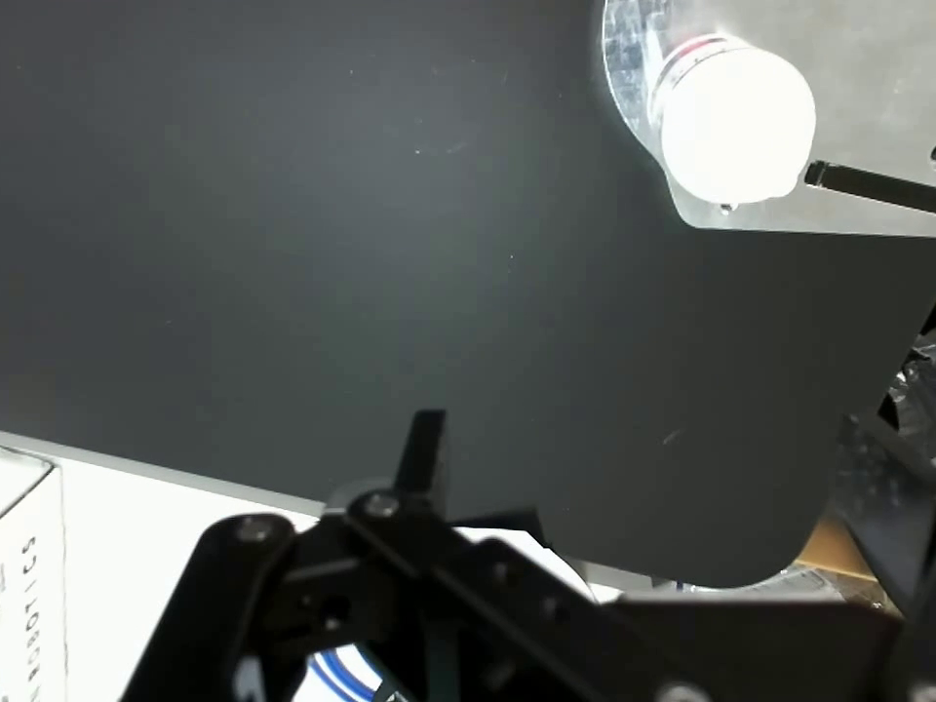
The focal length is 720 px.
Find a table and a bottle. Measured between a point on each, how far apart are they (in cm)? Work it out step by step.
Table: pixel (275, 243), depth ~ 40.9 cm
Bottle: pixel (742, 122), depth ~ 24.7 cm
Offset across the image ~ 21.6 cm
Depth offset = 40.9 - 24.7 = 16.2 cm
Distance = sqrt(offset across the image**2 + depth offset**2) = sqrt(21.6**2 + 16.2**2) = 27.0 cm
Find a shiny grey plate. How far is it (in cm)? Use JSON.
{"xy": [898, 87], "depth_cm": 32.1}
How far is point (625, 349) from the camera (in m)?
0.416
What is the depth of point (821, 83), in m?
0.324
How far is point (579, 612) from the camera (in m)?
0.085
